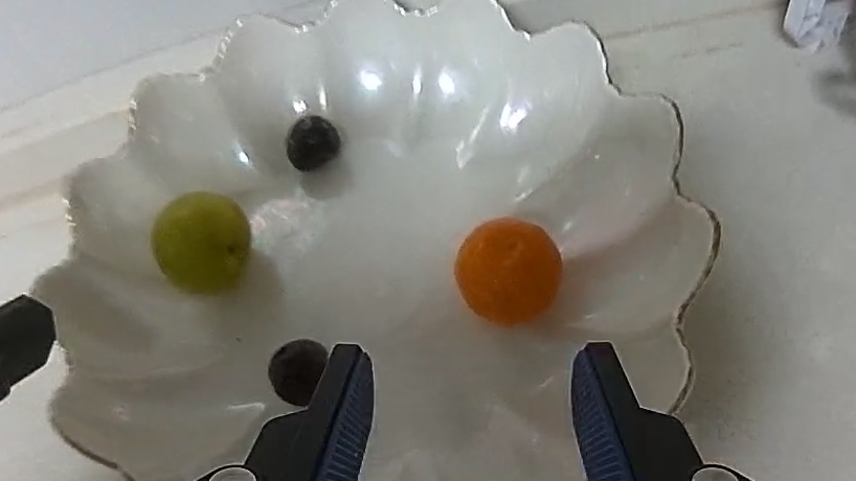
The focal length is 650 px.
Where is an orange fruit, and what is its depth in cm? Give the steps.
Pixel: (505, 269)
Edge pixels: (455, 258), (558, 284)
Size in pixels = √((558 − 455)² + (284 − 258)²) = 106 px
Actual size ≈ 4.4 cm
Distance = focal length × actual size / size in pixels = 650 × 4.4 / 106 = 27.0 cm
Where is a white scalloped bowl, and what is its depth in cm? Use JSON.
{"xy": [465, 117], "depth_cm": 33.2}
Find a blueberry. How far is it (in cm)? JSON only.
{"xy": [296, 363], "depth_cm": 25.0}
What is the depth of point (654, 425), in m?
0.091
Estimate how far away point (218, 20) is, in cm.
33.3
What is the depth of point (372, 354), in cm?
27.5
